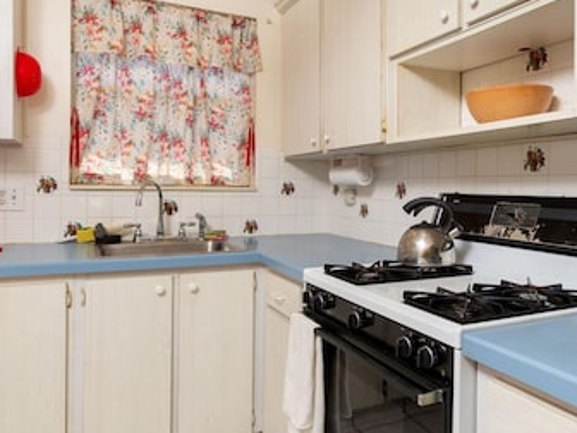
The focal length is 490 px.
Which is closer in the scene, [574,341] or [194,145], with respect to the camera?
[574,341]

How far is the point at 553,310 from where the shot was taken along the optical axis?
1.13 m

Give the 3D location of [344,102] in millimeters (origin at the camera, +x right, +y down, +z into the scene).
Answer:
(250, -501, 2112)

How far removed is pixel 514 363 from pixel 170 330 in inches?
60.5

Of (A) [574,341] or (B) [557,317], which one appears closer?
(A) [574,341]

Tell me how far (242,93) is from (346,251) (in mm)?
1205

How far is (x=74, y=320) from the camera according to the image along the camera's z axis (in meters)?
1.99

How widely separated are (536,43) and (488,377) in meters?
1.08

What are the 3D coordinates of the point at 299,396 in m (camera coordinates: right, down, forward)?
(0.04, 0.57, 1.61)

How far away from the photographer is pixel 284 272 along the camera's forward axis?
1.94 meters

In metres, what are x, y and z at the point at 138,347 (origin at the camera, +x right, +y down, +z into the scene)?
(-0.60, 0.53, 2.07)

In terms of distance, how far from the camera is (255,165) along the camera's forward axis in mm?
2864

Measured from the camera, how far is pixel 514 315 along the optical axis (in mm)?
1101

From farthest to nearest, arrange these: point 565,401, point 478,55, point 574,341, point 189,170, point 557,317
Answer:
1. point 189,170
2. point 478,55
3. point 557,317
4. point 574,341
5. point 565,401

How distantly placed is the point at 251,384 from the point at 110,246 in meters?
0.90

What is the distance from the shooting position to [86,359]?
2.01 meters

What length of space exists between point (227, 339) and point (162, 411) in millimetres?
380

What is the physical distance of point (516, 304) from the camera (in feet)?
3.81

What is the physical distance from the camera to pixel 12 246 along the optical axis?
2.33 meters

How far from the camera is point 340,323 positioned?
149 centimetres

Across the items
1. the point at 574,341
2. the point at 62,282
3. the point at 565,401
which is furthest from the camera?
the point at 62,282

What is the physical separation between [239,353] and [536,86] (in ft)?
5.26

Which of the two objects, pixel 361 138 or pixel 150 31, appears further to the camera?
pixel 150 31
